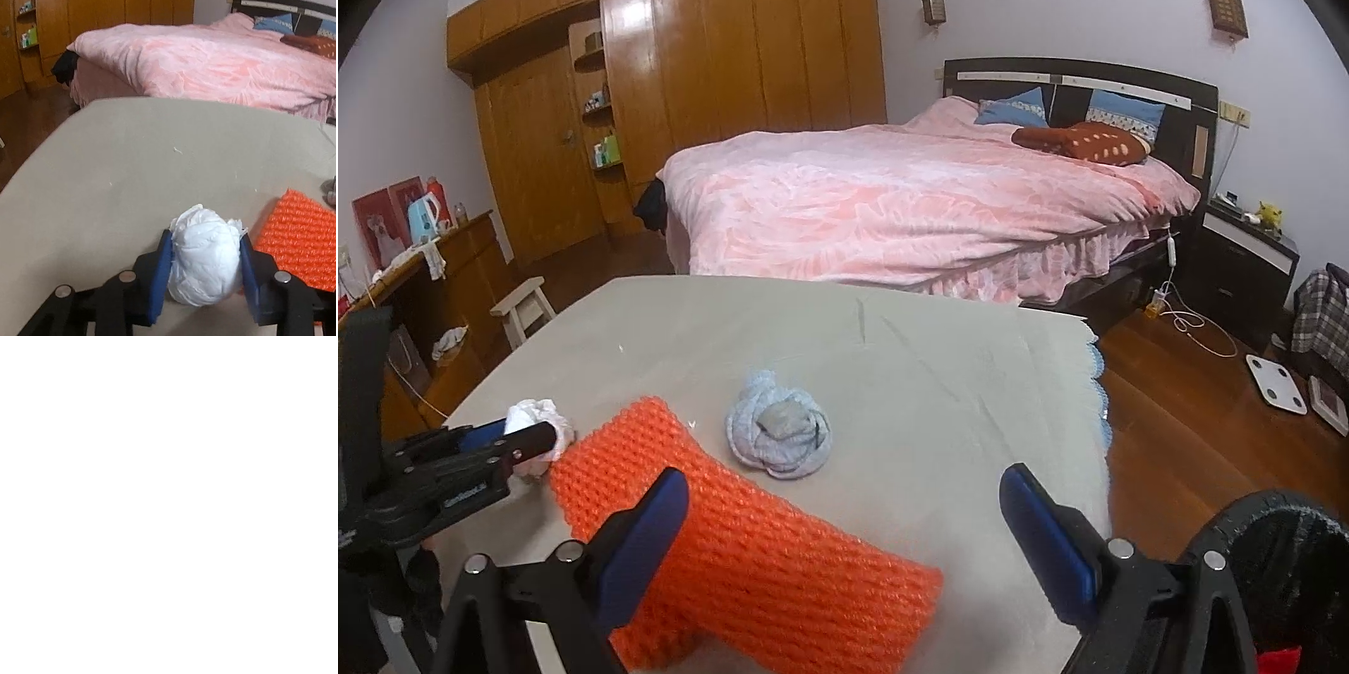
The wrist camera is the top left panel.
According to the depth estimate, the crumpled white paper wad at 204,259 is 97 mm from the camera.
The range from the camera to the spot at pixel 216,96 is 422 mm.
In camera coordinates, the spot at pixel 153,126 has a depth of 282 mm.
